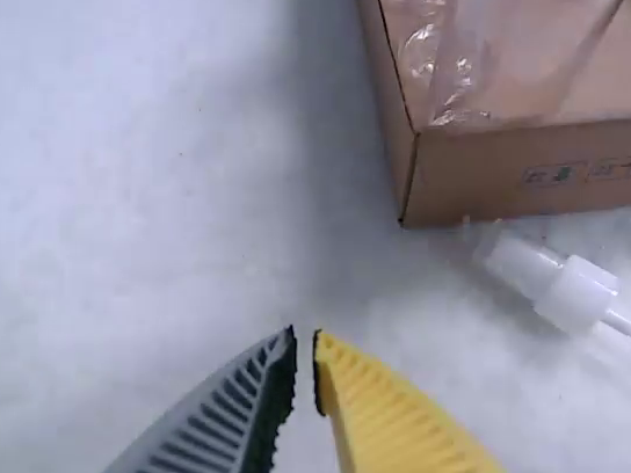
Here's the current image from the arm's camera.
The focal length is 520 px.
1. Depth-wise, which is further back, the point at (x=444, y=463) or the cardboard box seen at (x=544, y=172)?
The cardboard box seen at (x=544, y=172)
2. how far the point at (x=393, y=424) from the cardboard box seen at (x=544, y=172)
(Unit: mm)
107 mm
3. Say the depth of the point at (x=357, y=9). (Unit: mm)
234 mm
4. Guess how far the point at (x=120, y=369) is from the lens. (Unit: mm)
167 mm
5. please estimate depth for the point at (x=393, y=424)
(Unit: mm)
93 mm
